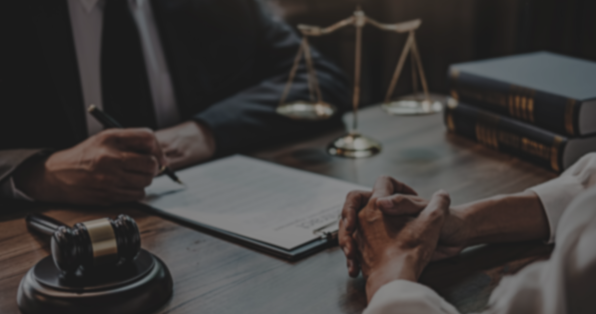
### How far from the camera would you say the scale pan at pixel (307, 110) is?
4.8 feet

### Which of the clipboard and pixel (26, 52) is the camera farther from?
Pixel (26, 52)

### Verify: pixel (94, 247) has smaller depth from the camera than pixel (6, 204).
Yes

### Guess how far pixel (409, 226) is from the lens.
3.3 feet

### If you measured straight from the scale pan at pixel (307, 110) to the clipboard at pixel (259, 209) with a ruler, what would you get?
1.1 feet

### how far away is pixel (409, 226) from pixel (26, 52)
2.3 feet

